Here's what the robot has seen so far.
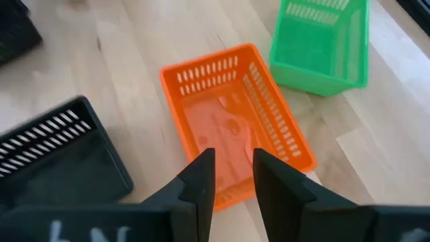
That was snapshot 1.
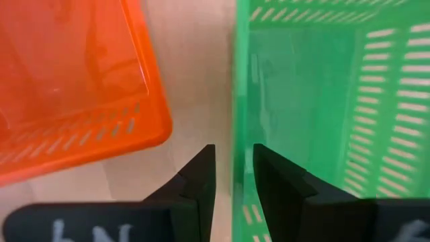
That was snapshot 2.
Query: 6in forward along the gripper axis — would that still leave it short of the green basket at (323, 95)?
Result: no
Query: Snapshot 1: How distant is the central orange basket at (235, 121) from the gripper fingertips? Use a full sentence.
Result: The distance from the fingertips to the central orange basket at (235, 121) is 6.8in.
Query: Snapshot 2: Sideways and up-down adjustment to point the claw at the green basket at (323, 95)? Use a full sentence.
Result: The gripper is lined up with the green basket at (323, 95) once it moves 2.8in right and 0.7in up.
